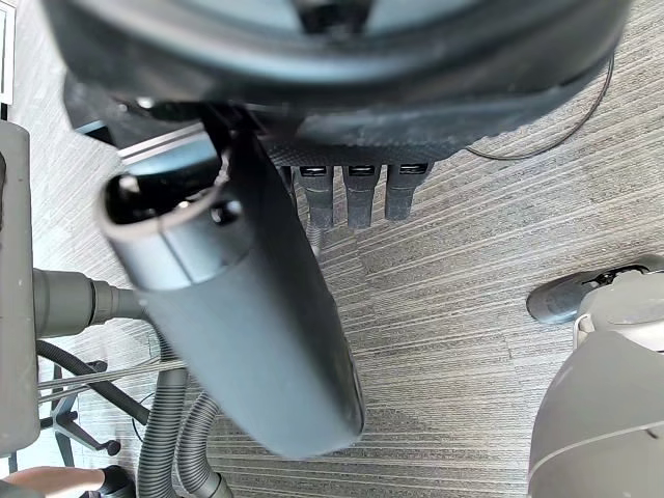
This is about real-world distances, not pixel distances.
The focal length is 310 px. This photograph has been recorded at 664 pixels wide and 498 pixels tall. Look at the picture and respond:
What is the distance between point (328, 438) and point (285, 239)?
57 mm

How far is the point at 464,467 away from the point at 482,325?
0.300m

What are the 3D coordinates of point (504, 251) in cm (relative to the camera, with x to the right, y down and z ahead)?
(32.4, -0.3, 61.4)

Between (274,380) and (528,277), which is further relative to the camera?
(528,277)

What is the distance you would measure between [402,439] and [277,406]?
0.772 metres

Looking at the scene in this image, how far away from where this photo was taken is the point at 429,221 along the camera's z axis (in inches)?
27.37

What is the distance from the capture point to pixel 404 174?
0.123m

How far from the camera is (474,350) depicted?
0.641 m

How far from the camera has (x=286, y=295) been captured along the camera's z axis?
0.210 feet

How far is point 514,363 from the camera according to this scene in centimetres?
60.2

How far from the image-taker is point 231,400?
0.069 m

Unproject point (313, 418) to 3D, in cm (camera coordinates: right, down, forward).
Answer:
(-0.6, 4.1, 7.8)

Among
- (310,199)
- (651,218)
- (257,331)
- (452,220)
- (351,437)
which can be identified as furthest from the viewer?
(452,220)

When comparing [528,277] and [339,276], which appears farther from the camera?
[339,276]

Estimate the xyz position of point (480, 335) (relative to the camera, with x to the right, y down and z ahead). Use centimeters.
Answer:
(28.7, 16.8, 63.5)

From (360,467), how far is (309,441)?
33.10 inches

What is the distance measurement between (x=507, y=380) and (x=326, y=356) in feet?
2.180

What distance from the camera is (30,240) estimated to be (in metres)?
0.272

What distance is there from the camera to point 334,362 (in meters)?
0.079

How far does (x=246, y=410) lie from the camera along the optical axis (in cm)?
7.1

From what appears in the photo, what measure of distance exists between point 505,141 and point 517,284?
0.280 m

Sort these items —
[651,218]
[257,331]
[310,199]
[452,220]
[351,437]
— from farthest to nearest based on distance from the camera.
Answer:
[452,220] → [651,218] → [310,199] → [351,437] → [257,331]

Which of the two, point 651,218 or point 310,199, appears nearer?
point 310,199
